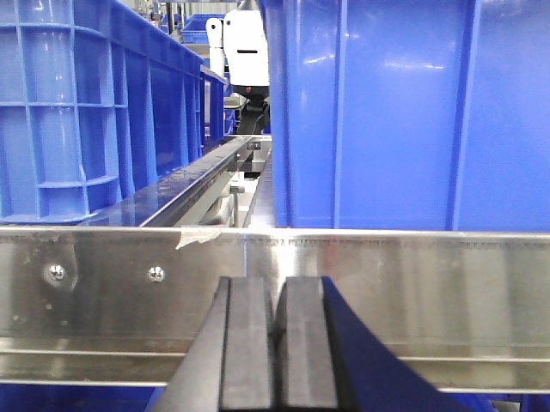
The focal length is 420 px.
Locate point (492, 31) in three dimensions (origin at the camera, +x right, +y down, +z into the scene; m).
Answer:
(0.114, -0.084, 0.224)

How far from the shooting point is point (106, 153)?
32.6 cm

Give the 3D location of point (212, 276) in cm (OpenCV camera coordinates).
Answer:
(-3.5, 4.9, 24.5)

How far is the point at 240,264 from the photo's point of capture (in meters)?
0.244

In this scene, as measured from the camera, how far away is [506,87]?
0.231 metres

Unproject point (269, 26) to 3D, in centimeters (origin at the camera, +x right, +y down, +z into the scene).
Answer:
(-0.3, -9.5, 24.4)

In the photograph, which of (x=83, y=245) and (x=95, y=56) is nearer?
(x=83, y=245)

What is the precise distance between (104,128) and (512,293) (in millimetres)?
294

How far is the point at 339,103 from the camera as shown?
23.4 centimetres

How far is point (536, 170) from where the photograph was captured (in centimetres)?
24.2

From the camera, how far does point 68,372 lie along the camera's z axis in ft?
0.805

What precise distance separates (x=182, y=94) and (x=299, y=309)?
49.6cm

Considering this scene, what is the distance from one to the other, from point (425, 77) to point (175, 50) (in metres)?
0.353

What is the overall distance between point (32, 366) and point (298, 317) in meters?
0.223

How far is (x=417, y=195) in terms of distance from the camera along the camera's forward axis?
251mm

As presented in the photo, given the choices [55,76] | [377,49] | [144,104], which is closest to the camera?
[377,49]

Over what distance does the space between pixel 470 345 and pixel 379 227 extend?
85 millimetres

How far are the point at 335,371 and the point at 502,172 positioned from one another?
0.673ft

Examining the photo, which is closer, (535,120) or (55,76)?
(535,120)

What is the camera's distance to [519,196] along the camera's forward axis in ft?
0.806

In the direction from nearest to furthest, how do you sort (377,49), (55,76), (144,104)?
(377,49)
(55,76)
(144,104)

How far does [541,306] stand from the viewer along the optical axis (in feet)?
0.799

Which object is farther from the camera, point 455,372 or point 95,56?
point 95,56
